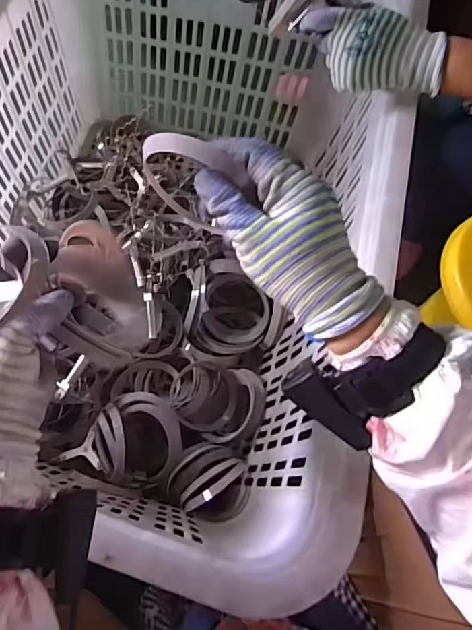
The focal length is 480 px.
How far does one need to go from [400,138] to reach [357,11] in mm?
144

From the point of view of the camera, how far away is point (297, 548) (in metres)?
0.440

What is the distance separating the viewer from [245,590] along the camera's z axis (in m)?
0.392

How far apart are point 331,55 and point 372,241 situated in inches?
8.64

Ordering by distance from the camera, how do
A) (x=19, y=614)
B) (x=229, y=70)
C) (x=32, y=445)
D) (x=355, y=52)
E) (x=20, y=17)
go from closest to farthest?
1. (x=19, y=614)
2. (x=32, y=445)
3. (x=355, y=52)
4. (x=20, y=17)
5. (x=229, y=70)

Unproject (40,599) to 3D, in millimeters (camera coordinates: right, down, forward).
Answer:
(-130, 182, 299)

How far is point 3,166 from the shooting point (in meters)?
0.728

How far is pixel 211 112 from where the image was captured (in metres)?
0.969

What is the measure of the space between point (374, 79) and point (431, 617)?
51.3 cm

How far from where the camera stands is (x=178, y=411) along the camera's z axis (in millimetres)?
778

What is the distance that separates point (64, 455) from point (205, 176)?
538mm

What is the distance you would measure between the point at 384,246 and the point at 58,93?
2.234 ft

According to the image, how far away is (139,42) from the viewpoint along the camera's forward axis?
0.842m

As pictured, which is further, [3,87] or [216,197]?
[3,87]

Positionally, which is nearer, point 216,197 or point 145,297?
point 216,197

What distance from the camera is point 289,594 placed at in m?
0.399

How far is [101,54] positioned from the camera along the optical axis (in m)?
0.864

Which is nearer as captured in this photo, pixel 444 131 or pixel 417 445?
pixel 417 445

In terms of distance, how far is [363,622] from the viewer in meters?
0.445

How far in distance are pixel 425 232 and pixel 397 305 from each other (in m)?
0.406

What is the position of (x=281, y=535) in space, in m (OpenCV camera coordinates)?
(0.033, 0.198, 0.467)

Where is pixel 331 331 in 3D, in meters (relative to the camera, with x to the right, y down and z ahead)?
(0.056, 0.009, 0.332)

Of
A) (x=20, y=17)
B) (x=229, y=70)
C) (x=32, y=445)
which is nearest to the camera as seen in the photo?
(x=32, y=445)
